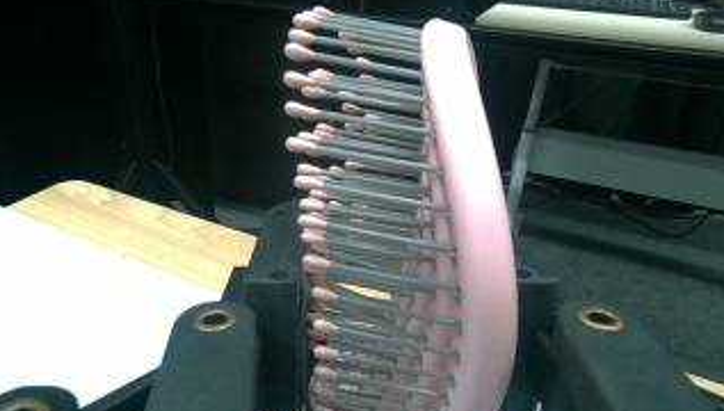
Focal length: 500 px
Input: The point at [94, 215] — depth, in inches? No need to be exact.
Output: approximately 19 in
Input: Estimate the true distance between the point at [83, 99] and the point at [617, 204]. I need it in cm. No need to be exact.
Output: approximately 181 cm
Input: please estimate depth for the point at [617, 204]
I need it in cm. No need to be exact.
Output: approximately 189 cm
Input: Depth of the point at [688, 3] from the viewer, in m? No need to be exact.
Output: approximately 1.18 m
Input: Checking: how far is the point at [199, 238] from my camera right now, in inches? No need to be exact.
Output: approximately 18 in
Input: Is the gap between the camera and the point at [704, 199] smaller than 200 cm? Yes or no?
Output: yes
